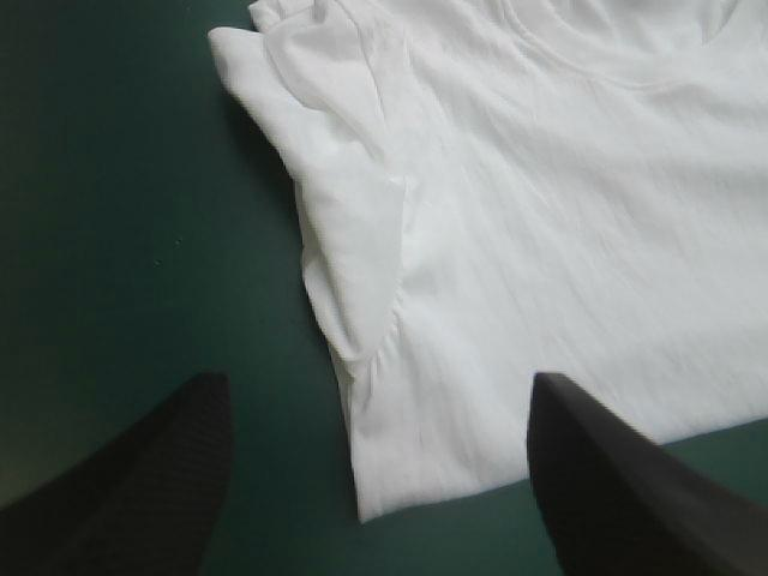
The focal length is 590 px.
### In this image, is the tucked sleeve at pixel column 348, row 228 less than 11 in from the tips of the fingers? Reply YES or NO.
YES

